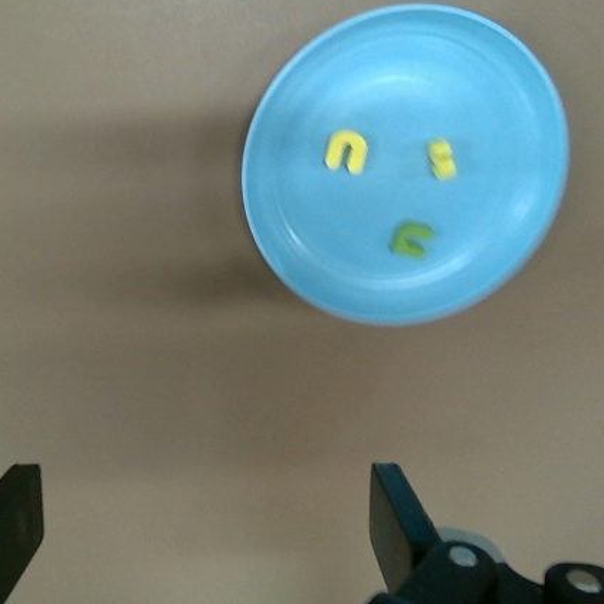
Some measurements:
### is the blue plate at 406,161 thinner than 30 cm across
Yes

